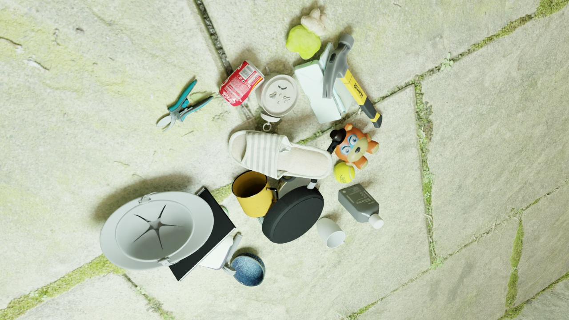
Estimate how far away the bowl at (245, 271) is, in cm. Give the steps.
Opposite edges: (231, 266), (265, 267)
Real span ≈ 10.8 cm
Apparent span = √((265 - 231)² + (267 - 266)²) = 34 px
Focal length ≈ 410 px
Depth = focal length · real span / apparent span = 410 · 10.8 / 34 = 130.2 cm
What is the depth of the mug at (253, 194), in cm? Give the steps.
Opposite edges: (241, 173), (265, 215)
Real span ≈ 13.1 cm
Apparent span = √((265 - 241)² + (215 - 173)²) = 48 px
Depth = focal length · real span / apparent span = 410 · 13.1 / 48 = 111.9 cm
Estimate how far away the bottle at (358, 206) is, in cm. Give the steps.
Opposite edges: (344, 188), (381, 227)
Real span ≈ 17.0 cm
Apparent span = √((381 - 344)² + (227 - 188)²) = 54 px
Depth = focal length · real span / apparent span = 410 · 17.0 / 54 = 129.1 cm
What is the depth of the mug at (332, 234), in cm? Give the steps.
Opposite edges: (319, 219), (340, 244)
Real span ≈ 11.0 cm
Apparent span = √((340 - 319)² + (244 - 219)²) = 33 px
Depth = focal length · real span / apparent span = 410 · 11.0 / 33 = 136.7 cm
